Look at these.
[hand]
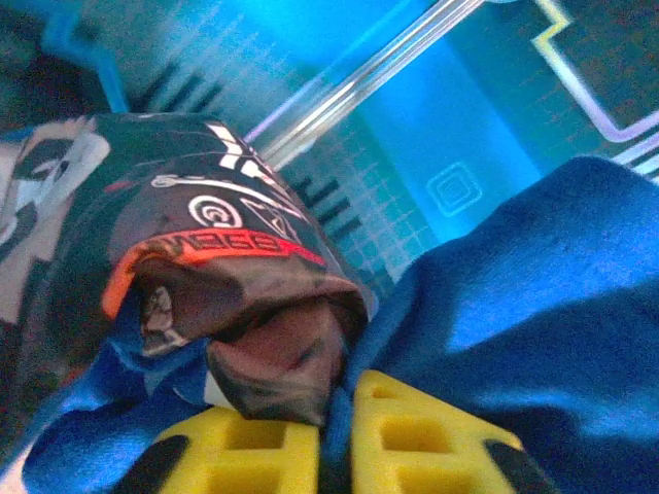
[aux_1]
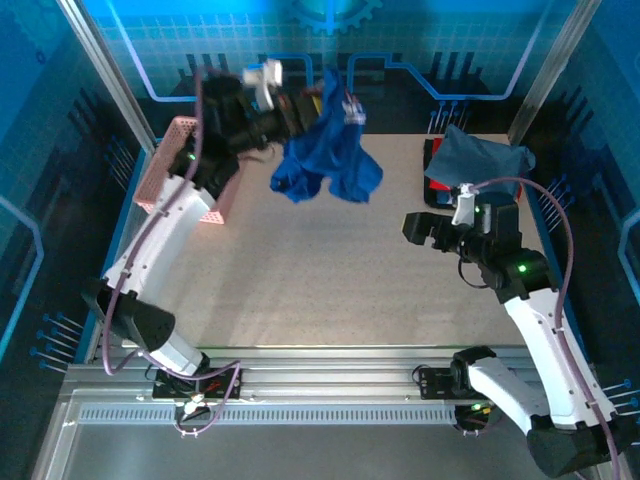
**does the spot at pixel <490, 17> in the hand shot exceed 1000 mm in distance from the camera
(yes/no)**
No.

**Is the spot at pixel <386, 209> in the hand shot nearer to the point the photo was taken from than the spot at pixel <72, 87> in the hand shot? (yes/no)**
No.

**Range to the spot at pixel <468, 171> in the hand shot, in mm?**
Around 678 mm.

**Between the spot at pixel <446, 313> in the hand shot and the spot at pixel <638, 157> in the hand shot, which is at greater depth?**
The spot at pixel <638, 157> in the hand shot.

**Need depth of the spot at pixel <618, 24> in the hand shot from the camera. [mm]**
Around 585 mm.

